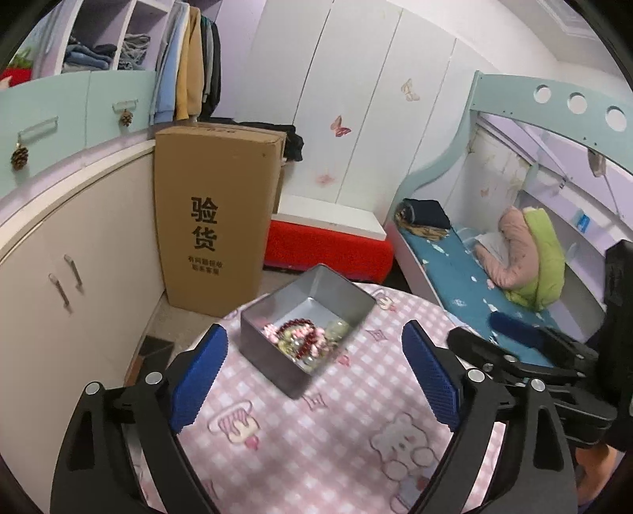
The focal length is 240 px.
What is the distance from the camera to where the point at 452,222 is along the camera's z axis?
1690mm

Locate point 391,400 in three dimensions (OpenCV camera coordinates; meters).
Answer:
(0.097, 0.168, 0.257)

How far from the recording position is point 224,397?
0.714 feet

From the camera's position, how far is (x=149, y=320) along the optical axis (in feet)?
2.958

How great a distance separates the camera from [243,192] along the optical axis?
2.528ft

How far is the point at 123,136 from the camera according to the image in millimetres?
567

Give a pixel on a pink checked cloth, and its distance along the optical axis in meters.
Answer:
(329,442), 0.203 meters

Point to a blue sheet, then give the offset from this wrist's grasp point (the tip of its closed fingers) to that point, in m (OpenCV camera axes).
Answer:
[466,277], offset (0.858, 0.041, 1.039)

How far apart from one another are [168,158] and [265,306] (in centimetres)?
71.7

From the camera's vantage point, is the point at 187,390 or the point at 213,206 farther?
the point at 213,206

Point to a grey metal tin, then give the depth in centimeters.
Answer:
(273,359), 22.4 centimeters

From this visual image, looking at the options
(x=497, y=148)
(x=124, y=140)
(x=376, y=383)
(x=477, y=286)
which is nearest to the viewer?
(x=376, y=383)

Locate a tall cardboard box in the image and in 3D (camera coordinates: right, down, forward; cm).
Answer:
[213,221], at (-36.1, -15.4, 83.0)

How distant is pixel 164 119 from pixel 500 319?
1.086m

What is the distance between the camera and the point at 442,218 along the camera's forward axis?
4.536 feet

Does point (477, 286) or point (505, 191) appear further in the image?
point (505, 191)

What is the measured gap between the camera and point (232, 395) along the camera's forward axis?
222 millimetres

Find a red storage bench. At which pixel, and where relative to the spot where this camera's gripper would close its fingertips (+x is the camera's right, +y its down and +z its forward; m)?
(329, 244), offset (0.092, -0.140, 1.212)

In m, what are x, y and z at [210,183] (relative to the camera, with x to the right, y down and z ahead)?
(-0.343, -0.270, 0.740)

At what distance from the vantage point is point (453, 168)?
1.424m

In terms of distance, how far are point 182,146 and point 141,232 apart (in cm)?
35.1

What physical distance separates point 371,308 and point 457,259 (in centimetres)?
131.1
